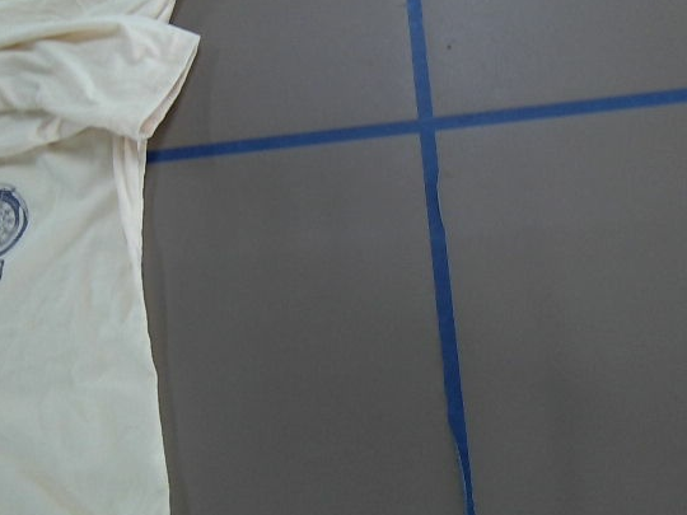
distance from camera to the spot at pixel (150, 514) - 34.3cm.
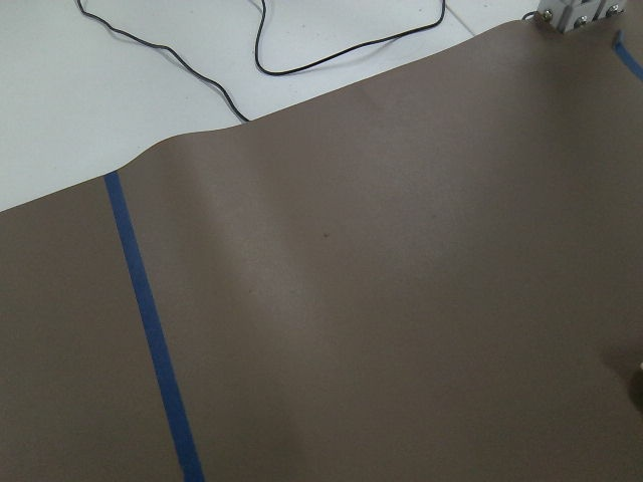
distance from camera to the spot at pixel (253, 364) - 26.7cm.
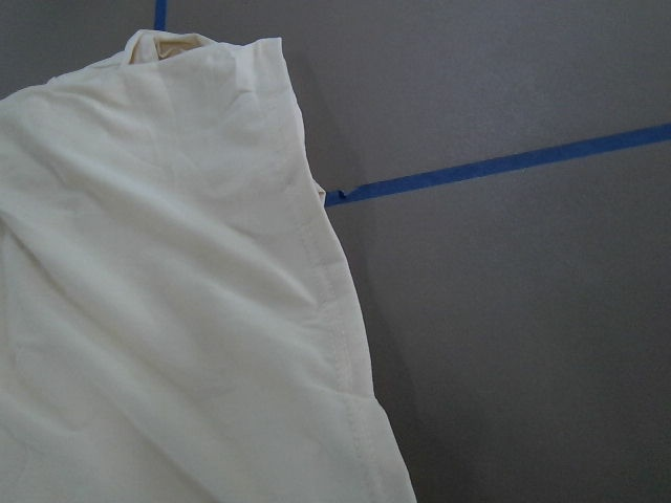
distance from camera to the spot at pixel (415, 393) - 24.6cm.
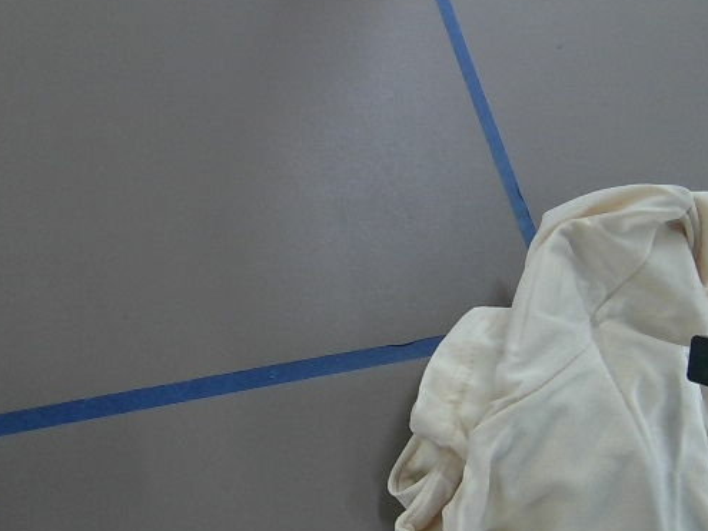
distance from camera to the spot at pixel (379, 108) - 40.9cm.
